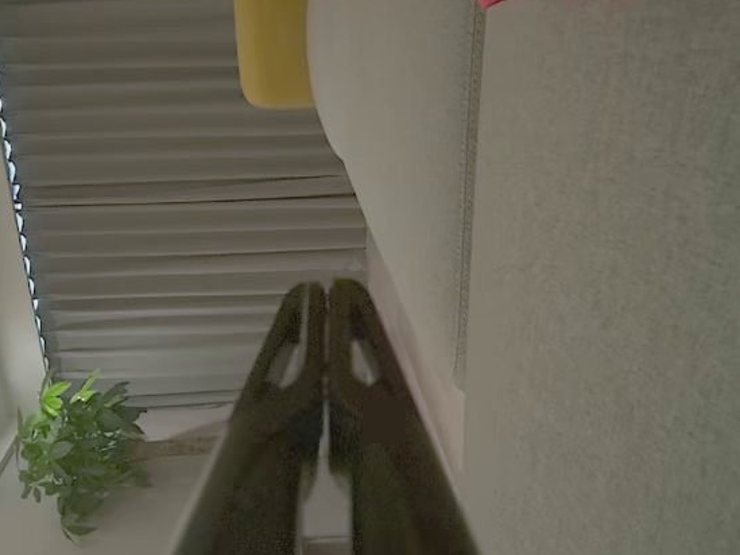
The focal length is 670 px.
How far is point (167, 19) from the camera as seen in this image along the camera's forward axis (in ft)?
10.990

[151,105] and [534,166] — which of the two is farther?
[151,105]

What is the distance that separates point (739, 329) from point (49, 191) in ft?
13.082

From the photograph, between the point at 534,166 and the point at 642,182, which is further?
the point at 534,166

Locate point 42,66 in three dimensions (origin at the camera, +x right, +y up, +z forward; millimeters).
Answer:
(-1749, 1128, 3369)

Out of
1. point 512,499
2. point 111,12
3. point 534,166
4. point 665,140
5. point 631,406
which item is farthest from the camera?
point 111,12

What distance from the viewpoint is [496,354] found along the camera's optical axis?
0.353m

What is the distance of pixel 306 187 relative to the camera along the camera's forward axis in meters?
3.784

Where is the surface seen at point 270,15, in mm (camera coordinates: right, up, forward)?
(-403, 1058, 2606)

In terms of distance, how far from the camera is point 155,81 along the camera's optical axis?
346.1 centimetres

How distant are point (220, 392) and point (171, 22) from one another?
224.1 centimetres

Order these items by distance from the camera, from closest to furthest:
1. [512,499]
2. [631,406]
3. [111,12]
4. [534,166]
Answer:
[631,406], [534,166], [512,499], [111,12]

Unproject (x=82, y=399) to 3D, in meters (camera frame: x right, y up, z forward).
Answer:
(-1.520, -0.645, 3.431)

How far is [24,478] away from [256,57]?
2.399 metres

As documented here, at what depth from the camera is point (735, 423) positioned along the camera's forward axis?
172mm

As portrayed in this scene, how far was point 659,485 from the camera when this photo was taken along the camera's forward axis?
0.671ft

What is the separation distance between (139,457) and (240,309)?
1.025 metres

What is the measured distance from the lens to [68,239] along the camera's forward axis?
374.6cm

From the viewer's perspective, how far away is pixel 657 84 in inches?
7.69

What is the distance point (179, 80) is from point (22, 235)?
51.23 inches

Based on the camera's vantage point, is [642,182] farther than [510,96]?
No

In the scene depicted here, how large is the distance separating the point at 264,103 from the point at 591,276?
9.001ft

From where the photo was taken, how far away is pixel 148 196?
3.699m
